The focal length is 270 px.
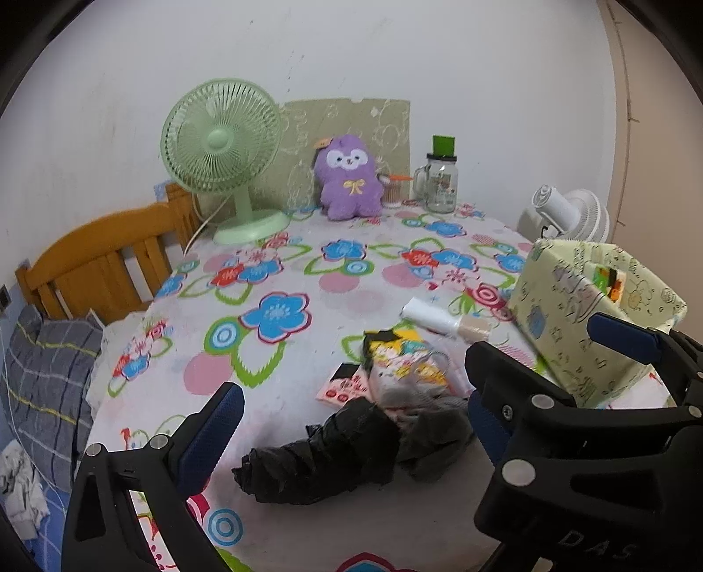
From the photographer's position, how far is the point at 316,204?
26.13 inches

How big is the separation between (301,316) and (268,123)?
0.334 metres

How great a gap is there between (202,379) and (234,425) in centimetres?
16.1

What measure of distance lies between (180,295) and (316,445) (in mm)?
327

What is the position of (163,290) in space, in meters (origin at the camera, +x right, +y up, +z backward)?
(-0.315, 0.028, -0.366)

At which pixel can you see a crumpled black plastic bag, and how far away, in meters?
[320, 461], 0.144 meters

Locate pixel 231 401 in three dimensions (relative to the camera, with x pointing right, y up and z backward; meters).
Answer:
(-0.052, -0.040, -0.101)

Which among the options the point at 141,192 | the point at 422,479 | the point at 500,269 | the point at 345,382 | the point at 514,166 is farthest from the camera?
the point at 514,166

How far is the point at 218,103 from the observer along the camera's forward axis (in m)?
0.301

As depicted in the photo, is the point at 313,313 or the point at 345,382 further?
the point at 313,313

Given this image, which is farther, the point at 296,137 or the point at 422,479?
the point at 296,137

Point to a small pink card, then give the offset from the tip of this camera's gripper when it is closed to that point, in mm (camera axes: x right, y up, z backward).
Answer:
(343, 387), offset (-9, -30, -81)

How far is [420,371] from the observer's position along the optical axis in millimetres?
188

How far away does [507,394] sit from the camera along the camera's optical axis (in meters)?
0.071

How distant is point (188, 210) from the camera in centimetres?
54.3

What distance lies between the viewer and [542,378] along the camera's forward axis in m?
0.068

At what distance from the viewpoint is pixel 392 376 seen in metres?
0.183

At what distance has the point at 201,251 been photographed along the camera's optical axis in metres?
0.481

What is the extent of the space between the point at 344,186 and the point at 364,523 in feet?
1.823
